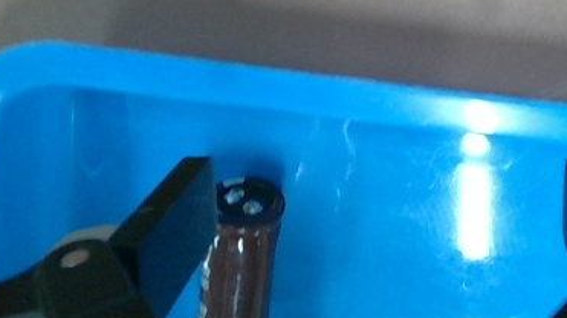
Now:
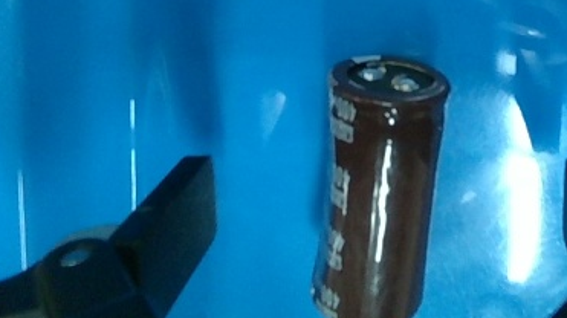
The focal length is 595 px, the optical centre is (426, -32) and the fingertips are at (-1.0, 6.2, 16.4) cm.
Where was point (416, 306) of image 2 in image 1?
out of view
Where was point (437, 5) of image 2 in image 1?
[284, 144]
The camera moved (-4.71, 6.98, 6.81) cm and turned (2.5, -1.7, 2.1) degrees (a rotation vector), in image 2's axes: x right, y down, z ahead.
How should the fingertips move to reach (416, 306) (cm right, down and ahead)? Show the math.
In image 1: out of view, so can't triangulate
Depth ≈ 15.0 cm
Right of the camera = (x − centre x) × depth ÷ focal length = (416 − 426) × 15.0 ÷ 595 = -0.3 cm
Down from the camera = (y − centre y) × depth ÷ focal length = (306 − (-32)) × 15.0 ÷ 595 = 8.5 cm
Offset = (right, down, depth) − fingertips = (-0.3, 8.5, 15.0) − (-1.0, 6.2, 16.4) = (0.7, 2.3, -1.4) cm
If I closed now, would that point be between the fingertips? no
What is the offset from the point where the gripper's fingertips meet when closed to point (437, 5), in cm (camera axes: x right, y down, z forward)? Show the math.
In image 1: (284, 144)
Lens distortion: small
With the camera's turn undone = (284, 144) rotated by (-2.5, 1.7, -2.1) degrees = (308, 176)
Disparity in y = 176 − 5 = 171 px
Pixels from centre = 176 − (-32) = 208 px
Depth = (focal length × move down − pixels from centre × move ahead) ÷ disparity = (595 × 6.98 − 208 × 6.81) ÷ 171 = (4153.1 − 1416.48) ÷ 171 = 2736.62 ÷ 171 = 16.0 cm
Right of the camera = (x − centre x) × depth ÷ focal length = (437 − 426) × 16.0 ÷ 595 = 0.3 cm
Down from the camera = (y − centre y) × depth ÷ focal length = (5 − (-32)) × 16.0 ÷ 595 = 1.0 cm
Offset = (right, down, depth) − fingertips = (0.3, 1.0, 16.0) − (-1.0, 6.2, 16.4) = (1.3, -5.2, -0.4) cm
If I closed now, would that point be between the fingertips? no
